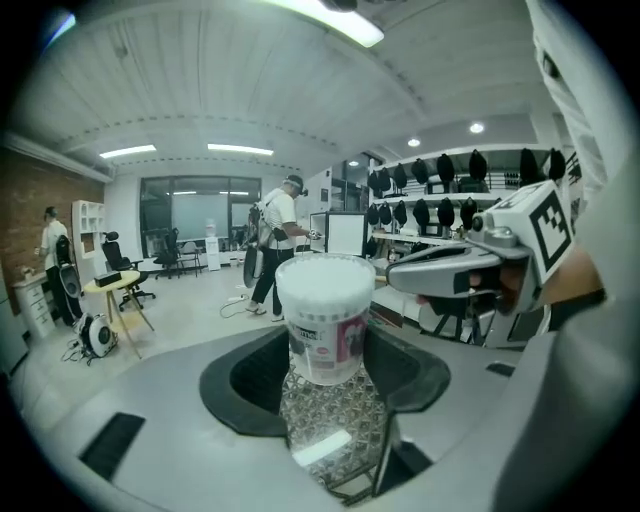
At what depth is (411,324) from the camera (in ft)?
4.825

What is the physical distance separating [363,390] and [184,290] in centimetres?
326.8

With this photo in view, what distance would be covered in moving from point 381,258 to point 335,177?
4.497 meters

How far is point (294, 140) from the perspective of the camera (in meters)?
2.484

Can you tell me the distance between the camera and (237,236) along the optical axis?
416.8 centimetres

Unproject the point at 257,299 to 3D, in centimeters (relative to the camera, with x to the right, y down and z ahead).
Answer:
(-79.3, 56.1, 169.2)

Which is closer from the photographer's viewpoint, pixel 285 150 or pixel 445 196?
pixel 445 196

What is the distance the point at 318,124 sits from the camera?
2179 mm

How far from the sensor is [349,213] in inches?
56.41

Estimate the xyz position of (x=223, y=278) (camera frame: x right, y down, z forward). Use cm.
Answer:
(-219.6, 56.2, 294.9)

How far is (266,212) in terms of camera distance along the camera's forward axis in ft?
4.590

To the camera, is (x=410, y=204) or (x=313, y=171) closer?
(x=410, y=204)

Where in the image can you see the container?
(322,310)

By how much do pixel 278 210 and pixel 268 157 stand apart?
3087 mm

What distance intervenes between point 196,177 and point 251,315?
4.206 m

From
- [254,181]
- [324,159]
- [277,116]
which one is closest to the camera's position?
[277,116]

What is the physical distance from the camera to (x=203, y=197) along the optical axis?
345.9cm

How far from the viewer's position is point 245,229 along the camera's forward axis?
13.962 feet
